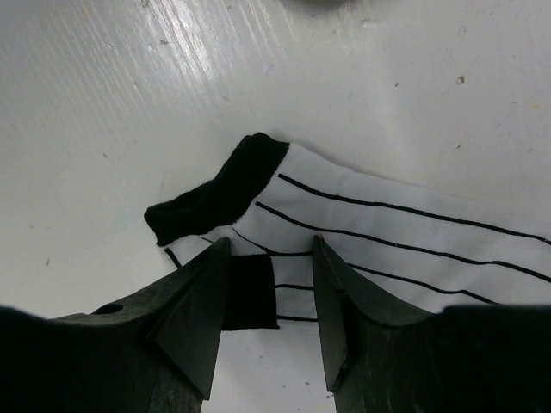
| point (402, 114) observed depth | 5 in |
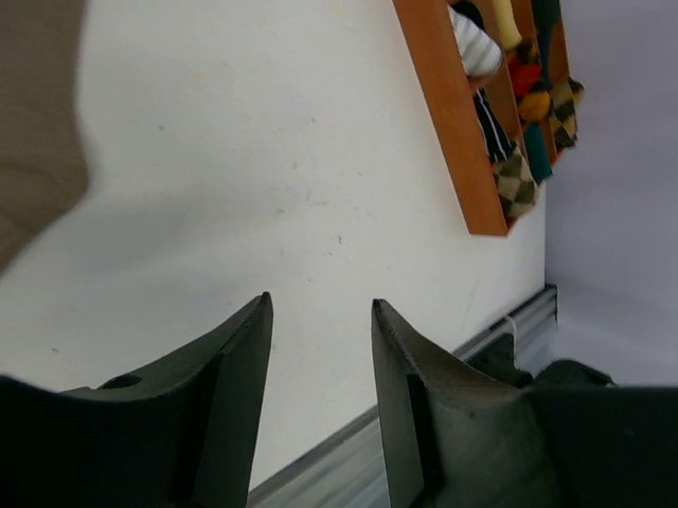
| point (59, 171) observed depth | 9 in |
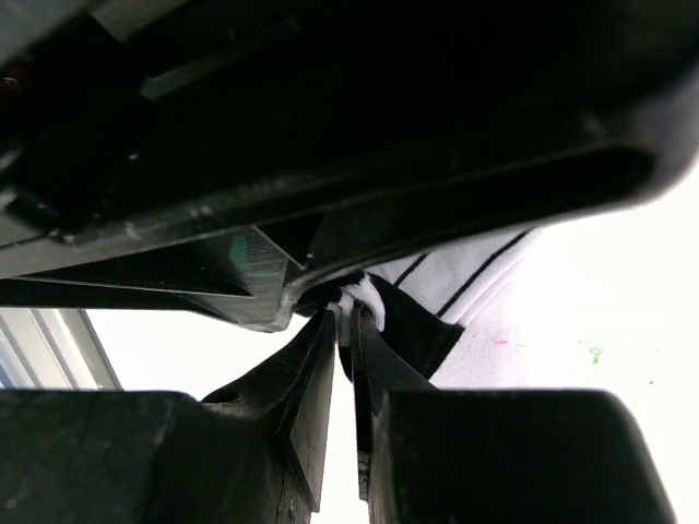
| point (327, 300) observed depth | 6 in |
